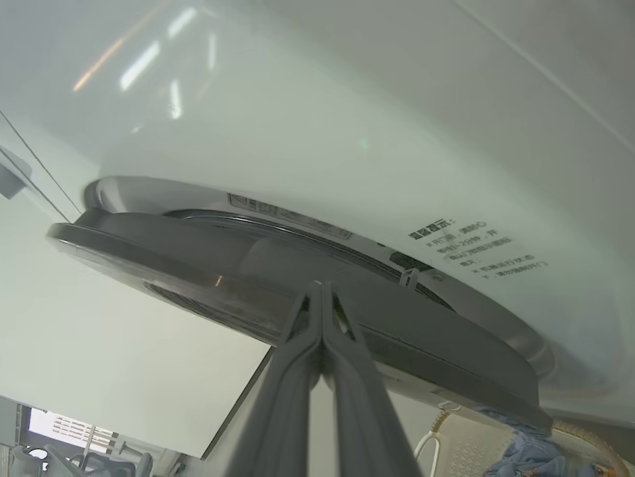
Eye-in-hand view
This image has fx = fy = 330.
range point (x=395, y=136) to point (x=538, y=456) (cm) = 50
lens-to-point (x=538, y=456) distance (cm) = 40
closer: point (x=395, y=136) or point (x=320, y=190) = point (x=395, y=136)
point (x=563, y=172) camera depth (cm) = 11
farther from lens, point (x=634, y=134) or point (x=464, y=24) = point (x=634, y=134)
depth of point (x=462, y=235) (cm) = 12
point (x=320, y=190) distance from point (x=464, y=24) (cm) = 7
